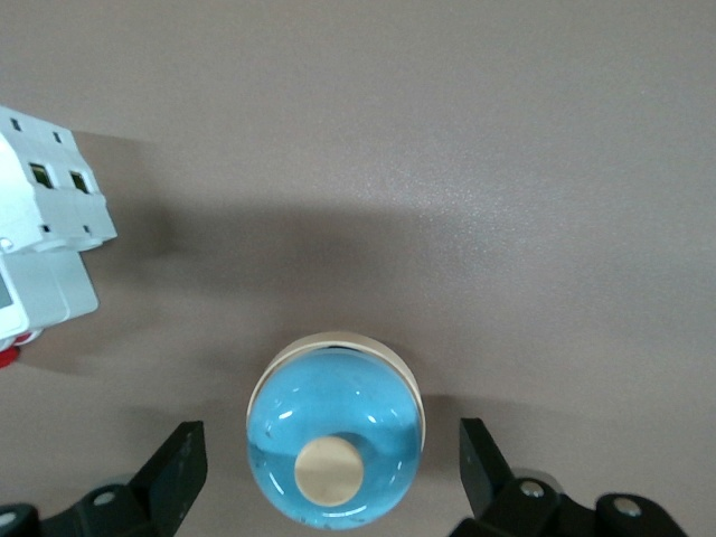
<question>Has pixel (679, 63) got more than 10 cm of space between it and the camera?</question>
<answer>yes</answer>
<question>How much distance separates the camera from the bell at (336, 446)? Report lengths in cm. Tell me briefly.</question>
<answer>The z-distance from the camera to the bell at (336, 446) is 12.5 cm.</answer>
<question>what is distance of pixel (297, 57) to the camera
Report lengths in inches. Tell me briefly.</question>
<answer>Looking through the camera, pixel (297, 57) is about 6.0 in away.</answer>
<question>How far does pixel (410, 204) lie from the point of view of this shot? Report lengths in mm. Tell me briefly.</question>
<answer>The depth of pixel (410, 204) is 157 mm.</answer>
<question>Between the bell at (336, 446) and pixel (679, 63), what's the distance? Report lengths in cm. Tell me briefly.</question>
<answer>Going straight from the bell at (336, 446) to pixel (679, 63) covers 17.4 cm.</answer>
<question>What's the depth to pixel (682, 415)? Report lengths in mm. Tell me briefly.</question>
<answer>The estimated depth of pixel (682, 415) from the camera is 162 mm.</answer>
